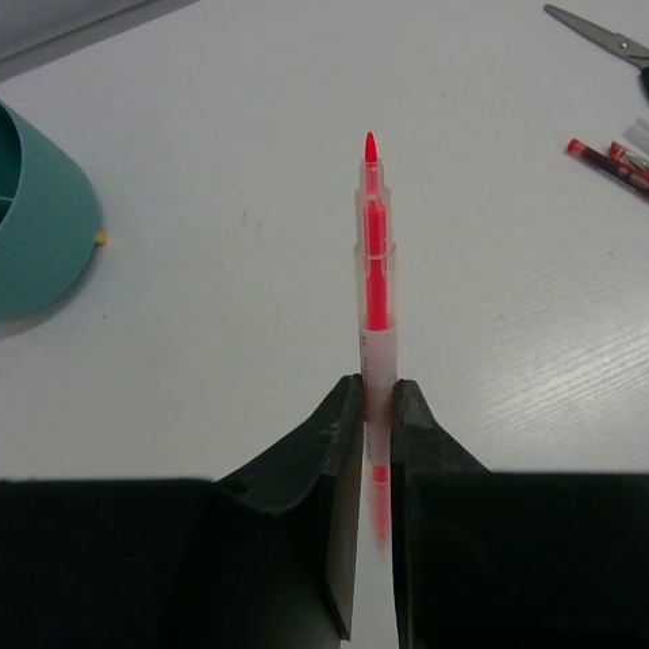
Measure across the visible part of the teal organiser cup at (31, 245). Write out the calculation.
Actual size ~ 12.8 cm
Edges: (31, 126), (31, 314)
Size in the image = 314 - 126 = 188 px
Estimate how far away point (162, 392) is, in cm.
37.5
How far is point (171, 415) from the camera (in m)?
0.370
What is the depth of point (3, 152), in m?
0.366
